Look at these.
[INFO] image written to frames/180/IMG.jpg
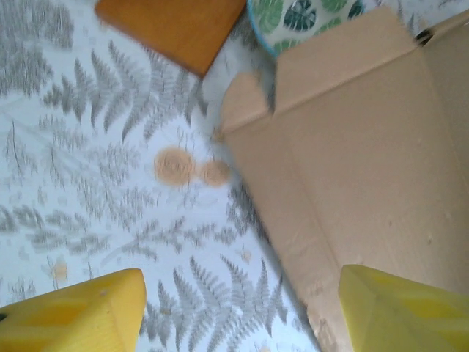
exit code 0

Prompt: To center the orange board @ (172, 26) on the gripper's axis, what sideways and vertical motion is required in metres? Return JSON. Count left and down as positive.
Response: {"left_m": 0.067, "down_m": -0.083}

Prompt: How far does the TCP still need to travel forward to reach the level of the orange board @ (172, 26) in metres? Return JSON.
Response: {"estimate_m": 0.249}

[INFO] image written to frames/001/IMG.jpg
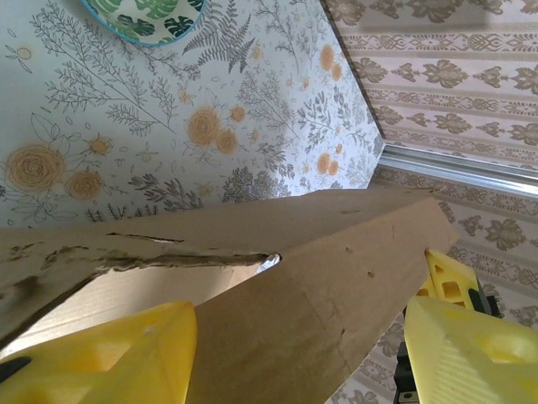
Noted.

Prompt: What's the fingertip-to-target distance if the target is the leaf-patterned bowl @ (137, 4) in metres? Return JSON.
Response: {"estimate_m": 0.321}

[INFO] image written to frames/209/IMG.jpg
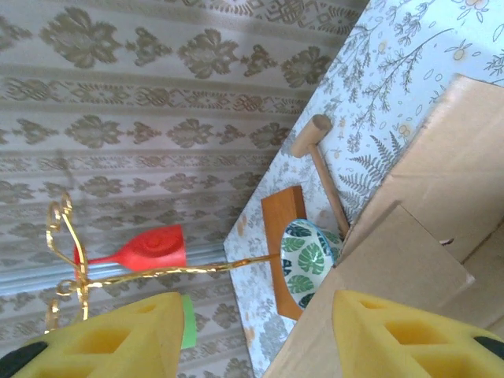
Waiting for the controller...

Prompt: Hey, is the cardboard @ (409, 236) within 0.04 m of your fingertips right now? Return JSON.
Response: {"estimate": false}

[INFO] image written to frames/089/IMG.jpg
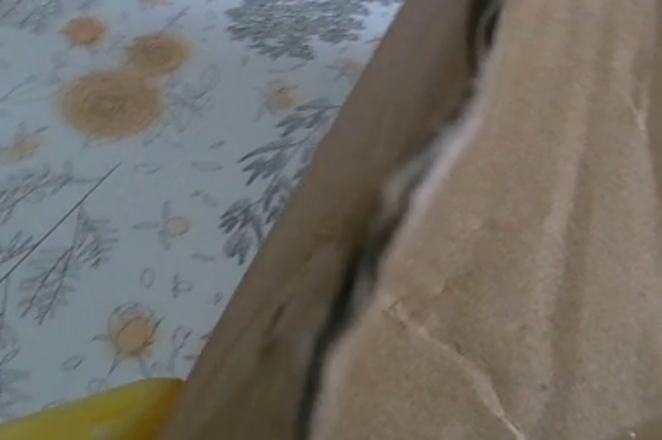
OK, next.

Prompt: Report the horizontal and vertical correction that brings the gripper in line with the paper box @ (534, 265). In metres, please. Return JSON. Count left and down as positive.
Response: {"left_m": -0.017, "down_m": -0.018}

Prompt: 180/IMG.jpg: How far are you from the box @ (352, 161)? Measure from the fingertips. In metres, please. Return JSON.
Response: {"estimate_m": 0.203}

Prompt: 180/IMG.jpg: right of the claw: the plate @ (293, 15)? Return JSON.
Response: {"estimate": true}

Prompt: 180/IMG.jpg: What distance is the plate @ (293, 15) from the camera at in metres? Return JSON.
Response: {"estimate_m": 0.316}

